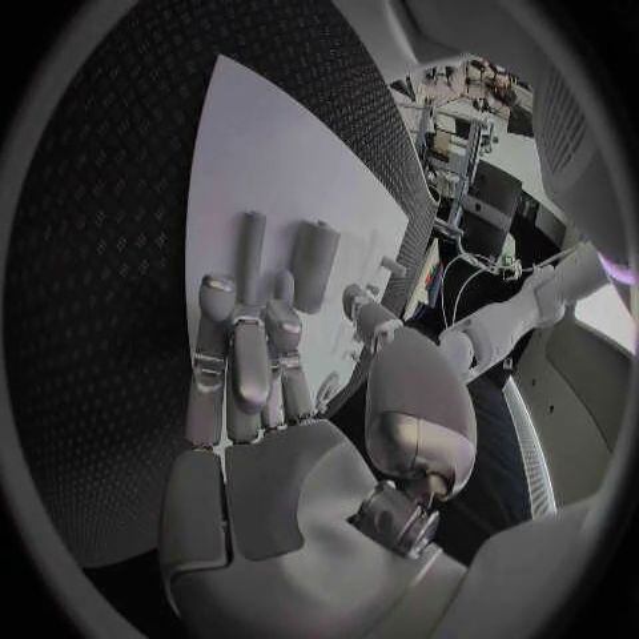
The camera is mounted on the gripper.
Operator: So how far away from us is the spot at (336, 128) in this picture?
Robot: ~12.3 centimetres
Operator: For this image, determine the depth of the spot at (229, 181).
Robot: ~8.8 centimetres
Operator: Depth reading at the spot at (161, 324)?
Robot: ~9.3 centimetres
Operator: Checking: how far is the spot at (333, 143) from my camera right now?
Robot: ~12.7 centimetres
Operator: What's the as-the-crow-flies distance from the spot at (229, 181) to the spot at (333, 143)?
Robot: ~9.7 centimetres
